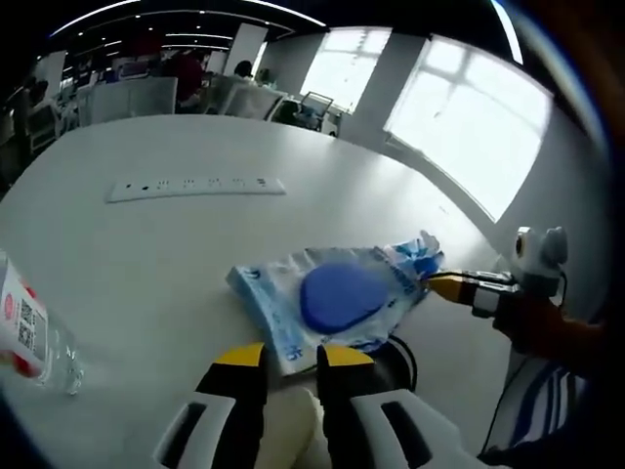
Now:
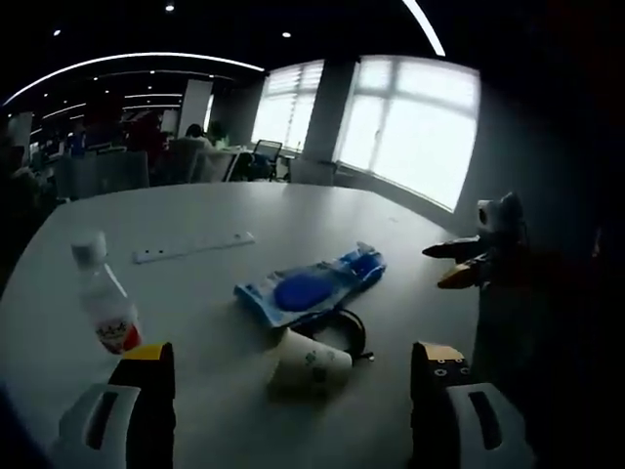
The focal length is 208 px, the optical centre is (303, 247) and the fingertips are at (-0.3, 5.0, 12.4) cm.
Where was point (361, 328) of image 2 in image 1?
[413, 380]
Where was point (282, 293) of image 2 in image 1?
[310, 294]
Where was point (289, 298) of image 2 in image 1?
[322, 305]
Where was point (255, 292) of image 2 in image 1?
[264, 284]
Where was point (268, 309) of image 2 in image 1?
[279, 326]
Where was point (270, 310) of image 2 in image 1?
[282, 328]
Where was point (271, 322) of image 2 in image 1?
[281, 361]
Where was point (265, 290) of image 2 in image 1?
[283, 282]
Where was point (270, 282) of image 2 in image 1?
[294, 268]
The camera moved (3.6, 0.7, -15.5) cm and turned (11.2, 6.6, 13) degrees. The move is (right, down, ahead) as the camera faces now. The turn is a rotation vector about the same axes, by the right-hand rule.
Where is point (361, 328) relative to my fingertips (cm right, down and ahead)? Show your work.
Same point in image 1: (413, 380)
Lens distortion: too large to triangulate
Depth ≈ 31.8 cm
Right of the camera ≈ 9.7 cm
Down from the camera ≈ 13.5 cm
From the fingertips = (right, down, depth) - fingertips = (9.7, 13.5, 31.8) - (-0.3, 5.0, 12.4) = (10.0, 8.5, 19.4) cm
Between the fingers? no
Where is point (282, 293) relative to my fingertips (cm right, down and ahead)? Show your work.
Same point in image 1: (310, 294)
Lens distortion: small
With the camera's turn undone = (310, 294) rotated by (-11.2, -6.6, -13) degrees = (302, 339)
Shift in y = 339 - 293 = 46 px
Pixels from centre = 339 - 247 = 92 px
Depth = (focal length · move down - pixels from centre · move ahead) / shift = (208 · 0.7 - 92 · (-15.5)) / 46 = (145.6 - (-1426)) / 46 = 1571.6 / 46 = 34.2 cm
Right of the camera ≈ -3.6 cm
Down from the camera ≈ 7.8 cm
From the fingertips = (right, down, depth) - fingertips = (-3.6, 7.8, 34.2) - (-0.3, 5.0, 12.4) = (-3.3, 2.8, 21.8) cm
Between the fingers? no
